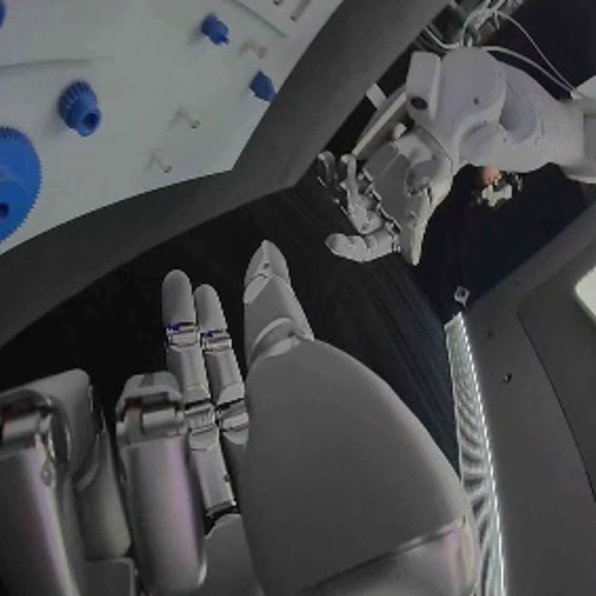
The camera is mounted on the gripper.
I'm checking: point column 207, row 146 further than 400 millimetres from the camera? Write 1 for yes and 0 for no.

0

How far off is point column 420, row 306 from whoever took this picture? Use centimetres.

262.0 centimetres

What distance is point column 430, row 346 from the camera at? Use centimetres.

229.1 centimetres

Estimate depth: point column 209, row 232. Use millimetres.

865 millimetres

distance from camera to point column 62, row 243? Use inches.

7.4 inches

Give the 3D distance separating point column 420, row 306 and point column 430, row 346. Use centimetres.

42.7 centimetres

